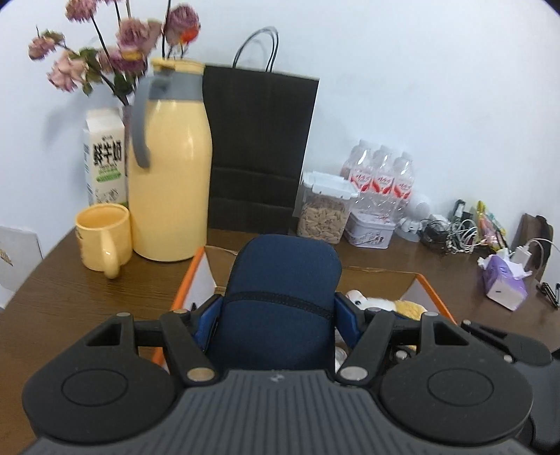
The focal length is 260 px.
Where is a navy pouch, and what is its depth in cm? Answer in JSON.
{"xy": [277, 315], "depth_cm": 11.5}
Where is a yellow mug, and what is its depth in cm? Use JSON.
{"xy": [104, 236], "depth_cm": 31.0}
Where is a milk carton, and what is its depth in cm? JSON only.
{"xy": [104, 133], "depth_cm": 36.8}
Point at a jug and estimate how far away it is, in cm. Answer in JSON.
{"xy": [170, 151], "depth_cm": 33.0}
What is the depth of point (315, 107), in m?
0.557
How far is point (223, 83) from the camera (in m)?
0.429
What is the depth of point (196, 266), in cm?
29.6
